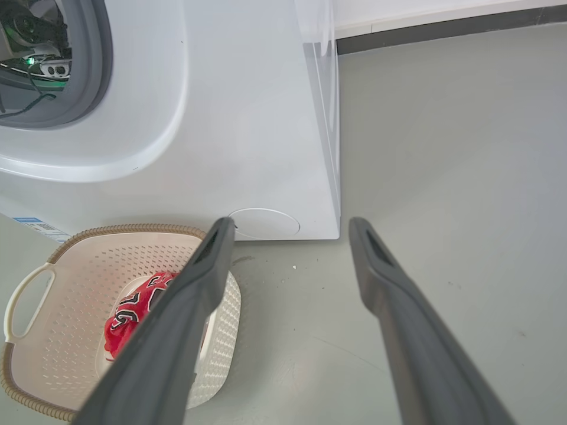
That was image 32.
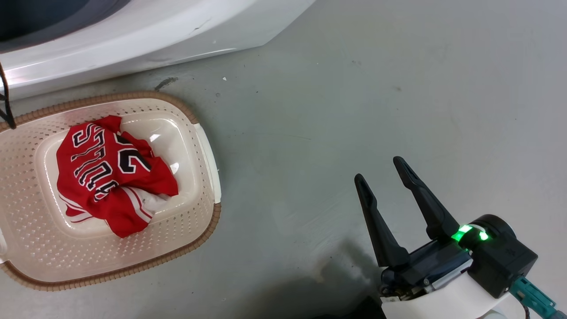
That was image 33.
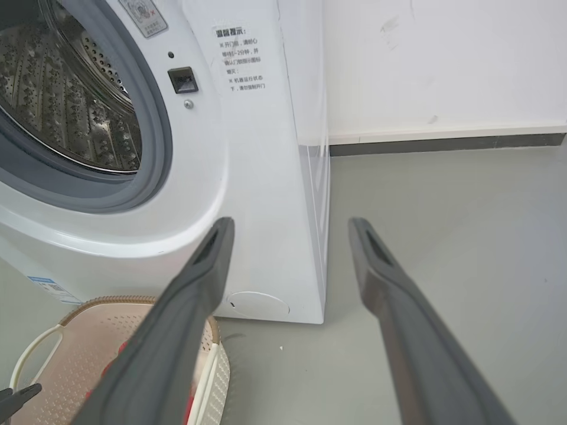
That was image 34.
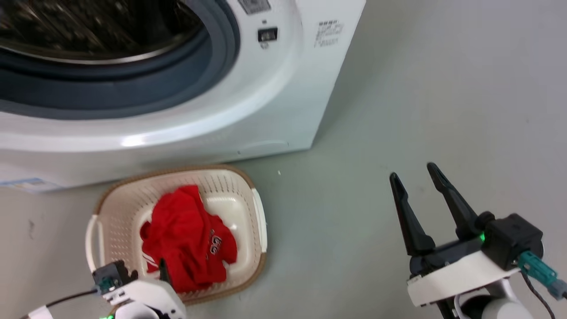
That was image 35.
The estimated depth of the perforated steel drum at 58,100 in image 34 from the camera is 0.604 metres.
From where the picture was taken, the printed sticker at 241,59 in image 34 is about 0.226 metres away.
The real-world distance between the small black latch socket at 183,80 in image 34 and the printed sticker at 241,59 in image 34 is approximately 0.070 metres.
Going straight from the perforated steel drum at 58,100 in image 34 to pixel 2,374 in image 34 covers 0.603 metres.
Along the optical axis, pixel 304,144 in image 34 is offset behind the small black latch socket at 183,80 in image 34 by 0.052 metres.
